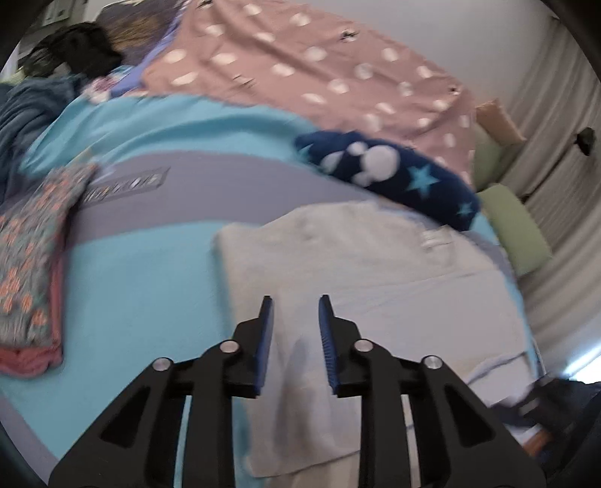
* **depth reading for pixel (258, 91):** 0.50 m
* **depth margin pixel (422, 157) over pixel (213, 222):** 0.15 m
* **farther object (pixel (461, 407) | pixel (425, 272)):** pixel (425, 272)
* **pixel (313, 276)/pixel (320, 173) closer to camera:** pixel (313, 276)
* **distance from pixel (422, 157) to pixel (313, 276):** 0.33 m
